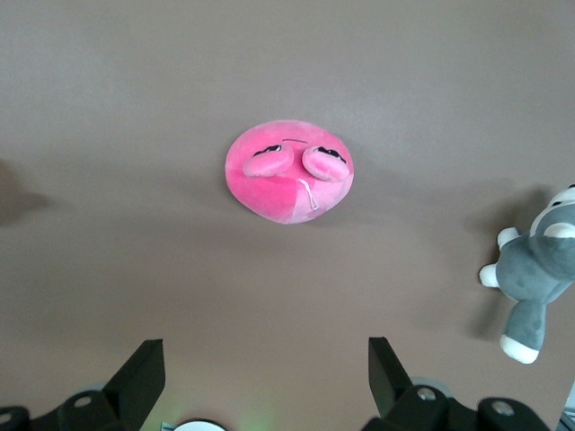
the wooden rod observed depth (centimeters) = Wooden rod not found.
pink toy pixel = (289,171)
